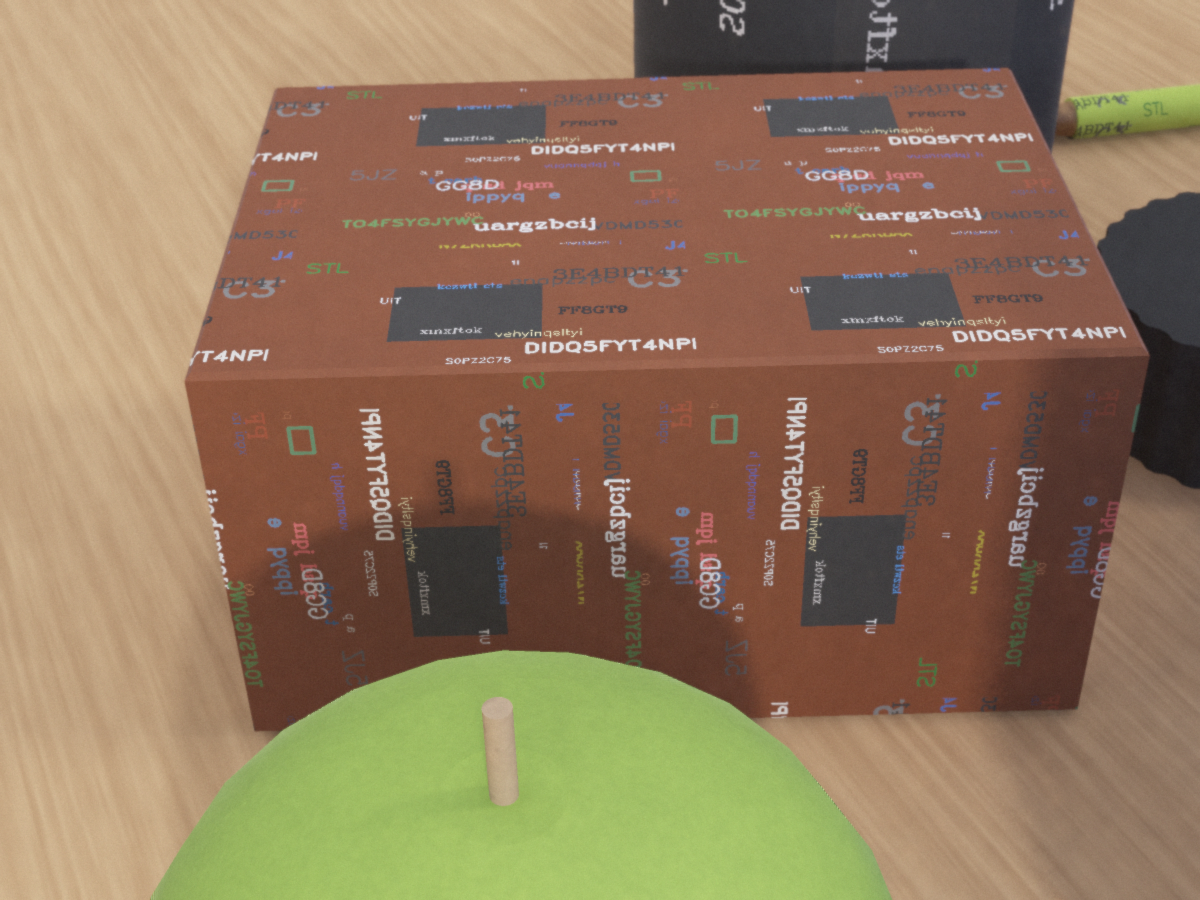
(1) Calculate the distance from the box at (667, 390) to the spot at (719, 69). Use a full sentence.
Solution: From the box at (667, 390) to the spot at (719, 69) it is 0.116m.
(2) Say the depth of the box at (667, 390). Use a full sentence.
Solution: Relative to the camera, the box at (667, 390) sits at a depth of 0.212m.
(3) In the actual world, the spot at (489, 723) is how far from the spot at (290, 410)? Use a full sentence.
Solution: The spot at (290, 410) lies at a distance from the spot at (489, 723) of about 0.084m.
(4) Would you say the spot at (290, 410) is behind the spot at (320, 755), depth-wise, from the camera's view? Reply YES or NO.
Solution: YES
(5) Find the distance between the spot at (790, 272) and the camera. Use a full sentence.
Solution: The camera's distance to the spot at (790, 272) comes out to 0.226m.
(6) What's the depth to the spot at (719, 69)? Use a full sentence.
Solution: From the look of it, the spot at (719, 69) is 0.310m from the camera.
